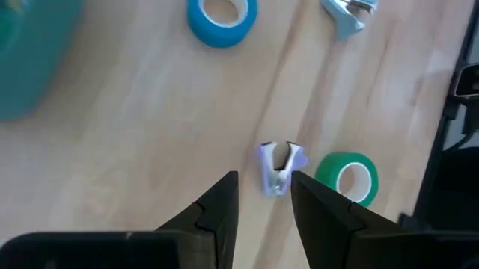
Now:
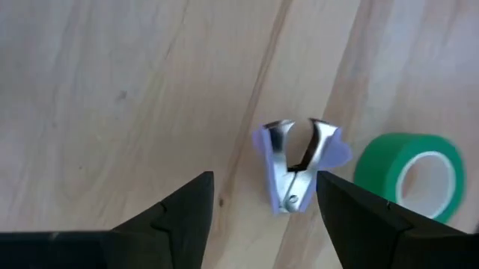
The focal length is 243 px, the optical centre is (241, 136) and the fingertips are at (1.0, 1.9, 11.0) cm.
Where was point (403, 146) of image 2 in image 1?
[340, 159]
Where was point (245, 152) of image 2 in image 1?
[250, 158]
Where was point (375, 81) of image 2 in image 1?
[326, 123]
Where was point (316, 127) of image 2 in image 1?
[290, 146]
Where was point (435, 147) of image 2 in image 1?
[358, 160]
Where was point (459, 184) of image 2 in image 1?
[374, 182]
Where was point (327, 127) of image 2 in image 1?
[295, 146]
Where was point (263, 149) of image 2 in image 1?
[260, 157]
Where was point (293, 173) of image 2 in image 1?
[277, 171]
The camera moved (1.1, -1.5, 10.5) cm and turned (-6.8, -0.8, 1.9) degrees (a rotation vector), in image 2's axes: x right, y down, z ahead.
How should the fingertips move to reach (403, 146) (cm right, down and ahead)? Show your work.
In image 1: (340, 159)
Lens distortion: small
With the camera's turn undone = (340, 159) rotated by (6.8, 0.8, -1.9) degrees = (344, 127)
Disparity in x = 344 - 403 = -59 px
Pixels from centre = 344 - 241 = 103 px
Depth = (focal length * move right - pixels from centre * move ahead) / disparity = (243 * 1.1 - 103 * 10.5) / (-59) = (267.3 - 1081.5) / (-59) = -814.2 / (-59) = 13.8 cm
Right of the camera = (x - centre x) * depth / focal length = (403 - 241) * 13.8 / 243 = 9.2 cm
Down from the camera = (y - centre y) * depth / focal length = (146 - 136) * 13.8 / 243 = 0.6 cm
From the fingertips = (right, down, depth) - fingertips = (9.2, 0.6, 13.8) - (1.0, 1.9, 11.0) = (8.2, -1.3, 2.8) cm
Is that point where the fingertips would close? no
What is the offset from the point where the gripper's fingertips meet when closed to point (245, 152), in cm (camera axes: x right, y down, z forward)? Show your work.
In image 1: (250, 158)
Lens distortion: small
With the camera's turn undone = (250, 158) rotated by (6.8, 0.8, -1.9) degrees = (254, 129)
Disparity in y = 129 - 152 = -23 px
Pixels from centre = 129 - 136 = -7 px
Depth = (focal length * move down - pixels from centre * move ahead) / disparity = (243 * (-1.5) - (-7) * 10.5) / (-23) = (-364.5 - (-73.5)) / (-23) = -291 / (-23) = 12.7 cm
Right of the camera = (x - centre x) * depth / focal length = (245 - 241) * 12.7 / 243 = 0.2 cm
Down from the camera = (y - centre y) * depth / focal length = (152 - 136) * 12.7 / 243 = 0.8 cm
From the fingertips = (right, down, depth) - fingertips = (0.2, 0.8, 12.7) - (1.0, 1.9, 11.0) = (-0.8, -1.1, 1.7) cm
Is that point where the fingertips would close? no
